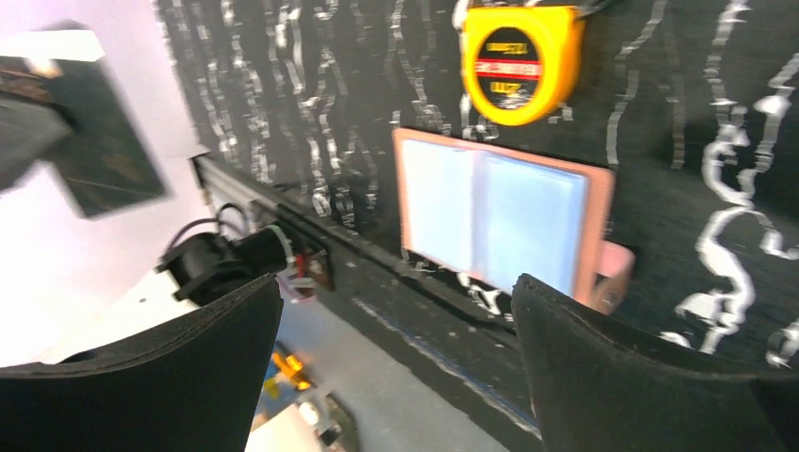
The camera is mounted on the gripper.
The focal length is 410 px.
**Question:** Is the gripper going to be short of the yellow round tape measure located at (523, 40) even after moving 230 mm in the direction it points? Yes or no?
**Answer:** no

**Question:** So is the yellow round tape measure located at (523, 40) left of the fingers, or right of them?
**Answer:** right

